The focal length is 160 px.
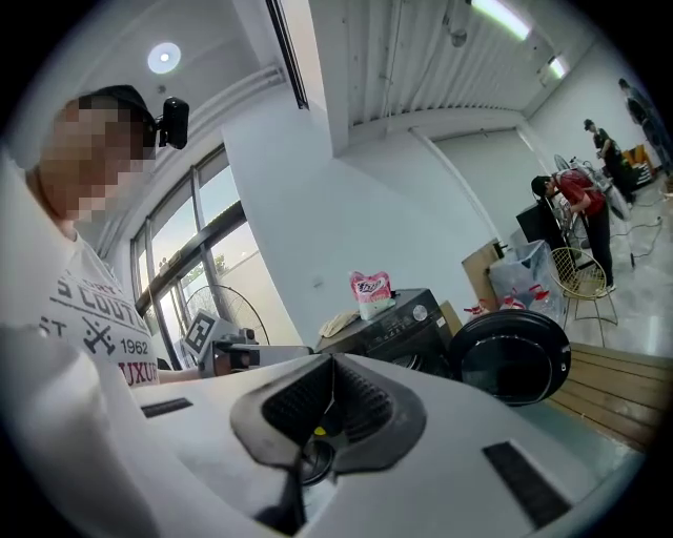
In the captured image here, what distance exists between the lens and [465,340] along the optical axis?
45.3cm

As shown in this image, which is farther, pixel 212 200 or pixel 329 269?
pixel 212 200

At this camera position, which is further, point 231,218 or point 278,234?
point 231,218

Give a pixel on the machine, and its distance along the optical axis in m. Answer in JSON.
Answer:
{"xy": [405, 326], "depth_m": 0.602}

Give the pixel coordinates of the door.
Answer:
(512, 355)

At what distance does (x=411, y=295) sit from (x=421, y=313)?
10.4 centimetres

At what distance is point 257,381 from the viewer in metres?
0.066

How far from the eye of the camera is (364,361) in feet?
0.316

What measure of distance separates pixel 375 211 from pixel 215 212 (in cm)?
223.8

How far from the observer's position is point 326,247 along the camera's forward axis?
1.430m

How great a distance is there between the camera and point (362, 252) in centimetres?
140.4

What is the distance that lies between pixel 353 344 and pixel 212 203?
2.735 m

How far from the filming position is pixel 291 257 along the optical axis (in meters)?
1.442

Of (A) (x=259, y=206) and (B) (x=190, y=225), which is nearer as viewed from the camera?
(A) (x=259, y=206)

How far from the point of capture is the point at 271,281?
1.437 m

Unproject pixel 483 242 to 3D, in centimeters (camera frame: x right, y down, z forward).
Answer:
(157.3, -34.3, 132.8)

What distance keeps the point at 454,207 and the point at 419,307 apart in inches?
58.70

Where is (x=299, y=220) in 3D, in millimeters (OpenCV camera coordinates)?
(-361, -524, 1474)

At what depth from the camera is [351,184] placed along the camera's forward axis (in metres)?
1.485
